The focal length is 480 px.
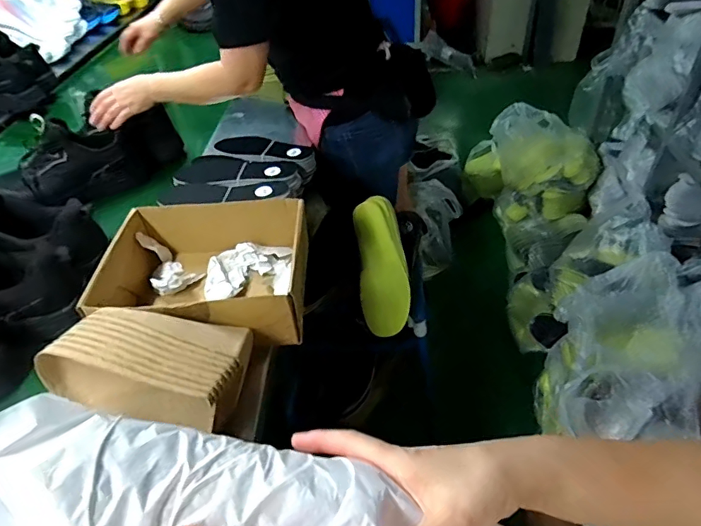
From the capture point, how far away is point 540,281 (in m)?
1.48

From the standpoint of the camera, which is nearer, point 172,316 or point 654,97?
point 172,316

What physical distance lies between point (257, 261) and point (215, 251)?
9.4cm

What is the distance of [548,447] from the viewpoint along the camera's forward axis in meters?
0.29

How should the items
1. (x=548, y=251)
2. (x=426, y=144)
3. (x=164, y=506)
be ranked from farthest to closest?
1. (x=426, y=144)
2. (x=548, y=251)
3. (x=164, y=506)

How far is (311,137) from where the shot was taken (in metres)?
1.07

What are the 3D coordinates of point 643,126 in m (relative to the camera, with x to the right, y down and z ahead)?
(0.837, -0.391, 1.321)

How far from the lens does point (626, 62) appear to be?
4.744 ft

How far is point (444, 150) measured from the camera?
1937 mm

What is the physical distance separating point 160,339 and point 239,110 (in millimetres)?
841

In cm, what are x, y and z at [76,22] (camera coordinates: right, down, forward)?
(-84.3, -74.5, 154.8)

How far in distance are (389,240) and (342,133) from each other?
24.8 centimetres

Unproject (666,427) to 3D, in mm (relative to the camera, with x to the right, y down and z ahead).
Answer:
(585, 303, 852)

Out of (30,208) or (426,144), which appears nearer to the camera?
(30,208)

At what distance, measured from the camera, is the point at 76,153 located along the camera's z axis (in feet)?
3.11

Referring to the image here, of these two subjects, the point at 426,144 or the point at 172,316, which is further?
the point at 426,144

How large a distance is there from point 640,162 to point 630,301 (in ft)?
1.89

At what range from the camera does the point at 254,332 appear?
63.8 cm

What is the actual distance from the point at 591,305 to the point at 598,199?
0.66m

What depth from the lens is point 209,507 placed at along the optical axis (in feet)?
0.90

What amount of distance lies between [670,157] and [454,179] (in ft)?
2.66

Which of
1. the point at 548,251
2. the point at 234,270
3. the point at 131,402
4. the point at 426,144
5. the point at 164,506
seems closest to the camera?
the point at 164,506

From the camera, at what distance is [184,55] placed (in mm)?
2055
